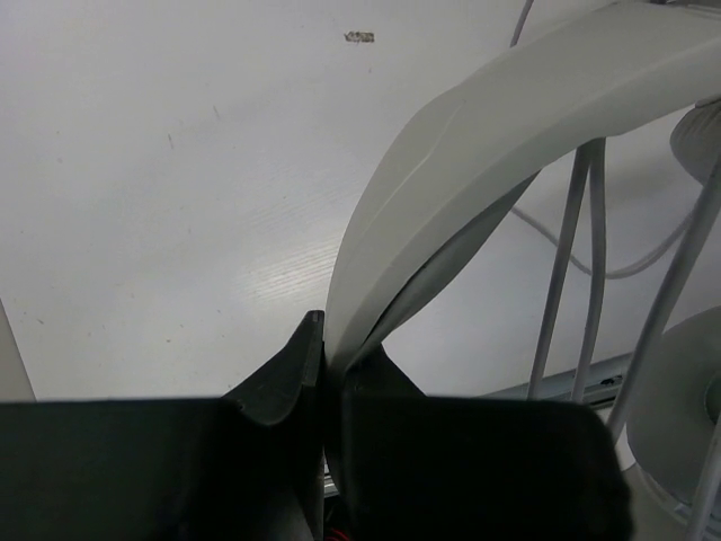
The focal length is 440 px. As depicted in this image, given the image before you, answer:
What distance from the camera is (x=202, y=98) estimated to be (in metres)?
0.488

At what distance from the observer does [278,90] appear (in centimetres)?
46.9

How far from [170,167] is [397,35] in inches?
11.22

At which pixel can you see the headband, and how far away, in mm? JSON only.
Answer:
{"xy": [507, 102], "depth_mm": 82}

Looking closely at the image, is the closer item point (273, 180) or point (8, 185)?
point (273, 180)

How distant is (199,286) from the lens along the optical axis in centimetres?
50.3

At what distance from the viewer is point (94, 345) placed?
53.7 cm

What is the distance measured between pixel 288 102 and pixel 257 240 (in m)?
0.151

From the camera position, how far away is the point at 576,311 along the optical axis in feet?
1.382

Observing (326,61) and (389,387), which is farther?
(326,61)

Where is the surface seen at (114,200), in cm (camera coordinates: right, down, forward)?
(-29.1, -8.8, 51.9)

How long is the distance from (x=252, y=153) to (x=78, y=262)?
0.856ft

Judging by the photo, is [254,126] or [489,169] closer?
[489,169]

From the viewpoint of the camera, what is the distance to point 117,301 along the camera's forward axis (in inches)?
20.73

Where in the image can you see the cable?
(598,259)

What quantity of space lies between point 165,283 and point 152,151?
0.499 feet

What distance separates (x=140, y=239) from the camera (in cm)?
51.5

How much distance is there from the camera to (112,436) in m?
0.033

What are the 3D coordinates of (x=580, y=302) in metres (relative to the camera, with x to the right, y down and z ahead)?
(0.210, 0.027, 0.420)
